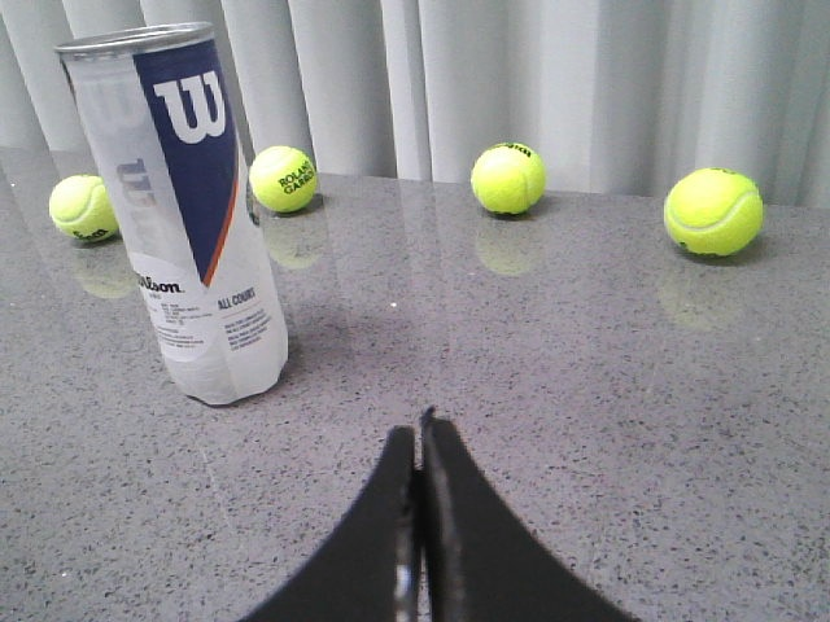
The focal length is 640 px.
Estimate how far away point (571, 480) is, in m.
0.311
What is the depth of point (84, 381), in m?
0.423
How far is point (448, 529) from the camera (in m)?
0.079
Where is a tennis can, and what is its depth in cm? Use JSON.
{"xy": [148, 84], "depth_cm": 28.1}
